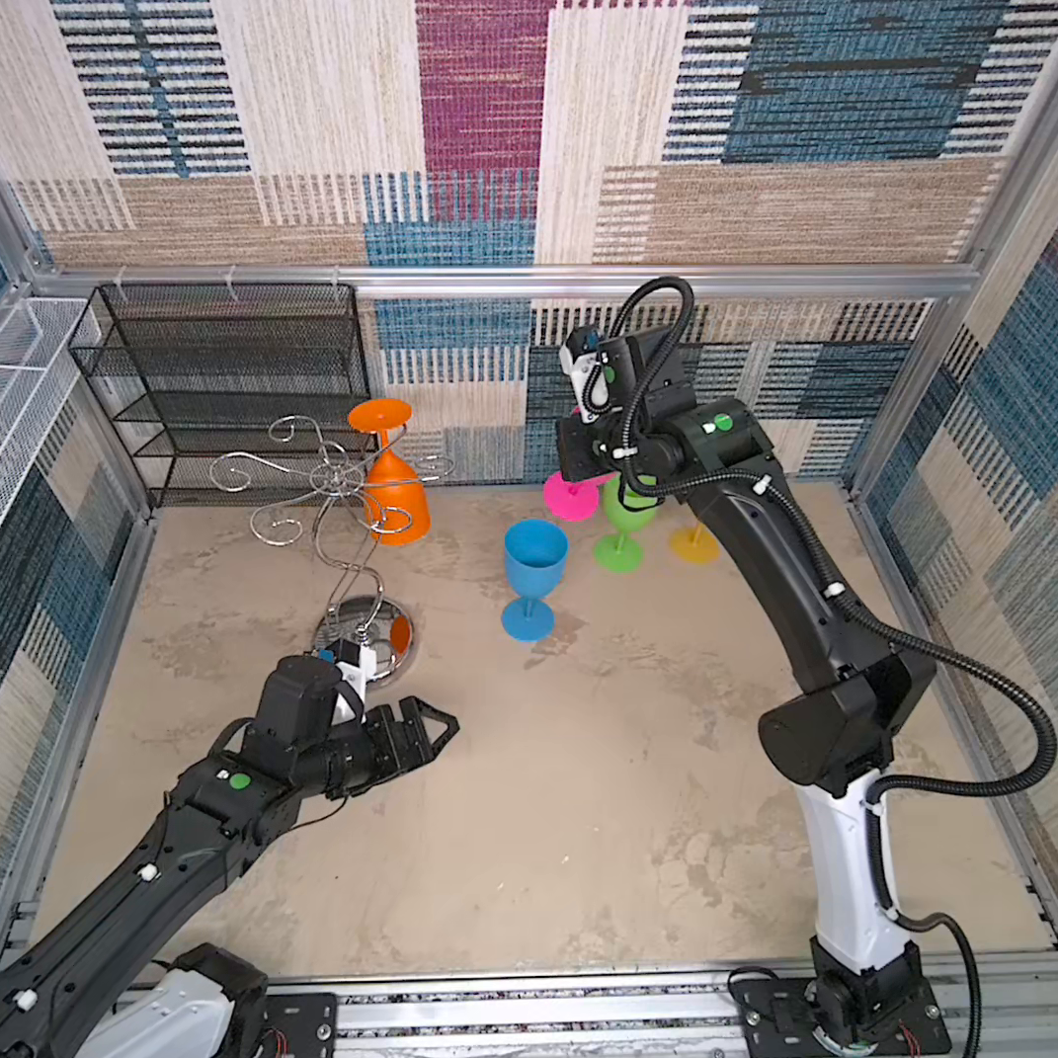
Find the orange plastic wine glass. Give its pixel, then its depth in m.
(397, 506), 0.936 m
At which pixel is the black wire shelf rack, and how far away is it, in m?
(213, 393), 1.122 m
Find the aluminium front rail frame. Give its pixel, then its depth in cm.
(424, 1055), 73.5 cm
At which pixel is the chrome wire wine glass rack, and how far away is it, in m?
(340, 486), 0.797 m
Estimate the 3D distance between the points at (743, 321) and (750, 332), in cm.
2.4
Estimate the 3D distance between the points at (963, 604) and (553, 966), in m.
0.741
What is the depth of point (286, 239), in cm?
93.8
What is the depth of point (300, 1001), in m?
0.761
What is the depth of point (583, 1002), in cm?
78.0
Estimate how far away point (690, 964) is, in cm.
81.5
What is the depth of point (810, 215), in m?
0.943
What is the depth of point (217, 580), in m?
1.134
